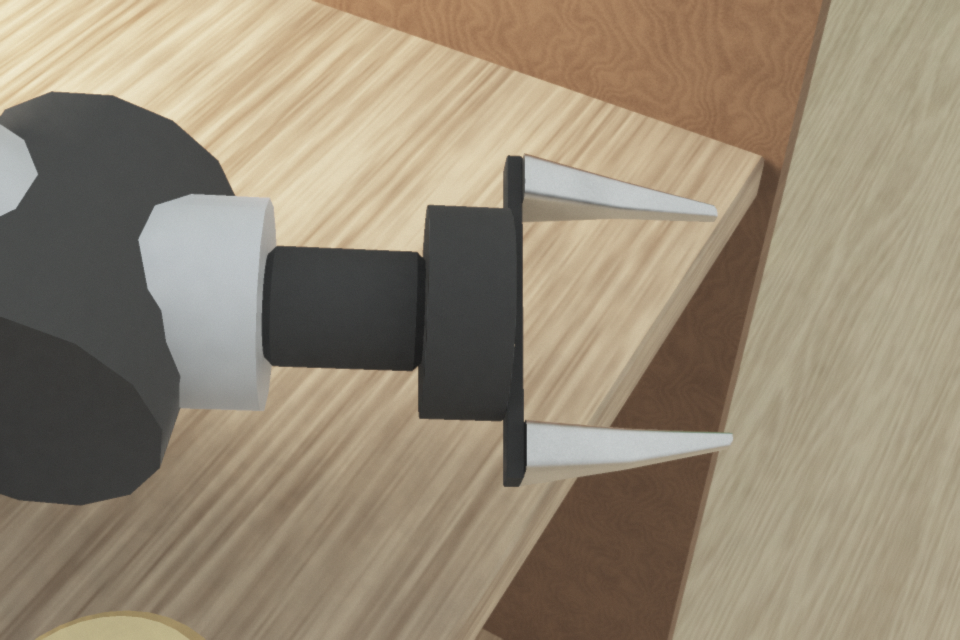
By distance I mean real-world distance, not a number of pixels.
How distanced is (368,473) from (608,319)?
141mm

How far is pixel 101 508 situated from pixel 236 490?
0.055 meters

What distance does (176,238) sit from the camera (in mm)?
408

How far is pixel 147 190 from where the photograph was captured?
1.372ft

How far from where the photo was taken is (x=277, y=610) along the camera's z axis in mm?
482

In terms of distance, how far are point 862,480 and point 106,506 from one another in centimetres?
100.7

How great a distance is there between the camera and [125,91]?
70.6cm

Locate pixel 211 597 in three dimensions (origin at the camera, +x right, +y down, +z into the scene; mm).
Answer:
(-105, 109, 486)

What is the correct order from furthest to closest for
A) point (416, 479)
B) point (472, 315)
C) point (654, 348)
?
point (654, 348)
point (416, 479)
point (472, 315)

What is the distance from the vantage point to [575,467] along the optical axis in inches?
16.64

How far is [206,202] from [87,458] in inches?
3.73

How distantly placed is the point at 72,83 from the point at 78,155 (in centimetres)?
32.3

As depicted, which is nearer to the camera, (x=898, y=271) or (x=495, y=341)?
(x=495, y=341)

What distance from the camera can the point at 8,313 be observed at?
36.6cm

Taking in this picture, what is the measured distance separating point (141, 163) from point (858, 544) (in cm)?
104.0

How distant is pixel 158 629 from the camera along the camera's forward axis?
355 mm

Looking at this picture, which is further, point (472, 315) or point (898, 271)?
point (898, 271)

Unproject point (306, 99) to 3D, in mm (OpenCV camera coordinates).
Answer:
(-98, -125, 702)

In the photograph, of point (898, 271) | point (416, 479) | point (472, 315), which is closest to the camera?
point (472, 315)

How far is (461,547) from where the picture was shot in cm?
50.2

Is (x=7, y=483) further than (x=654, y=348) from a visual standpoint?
No

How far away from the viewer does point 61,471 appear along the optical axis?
0.420 m

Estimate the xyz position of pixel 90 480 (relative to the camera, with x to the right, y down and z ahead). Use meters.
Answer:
(-0.133, 0.055, 0.423)
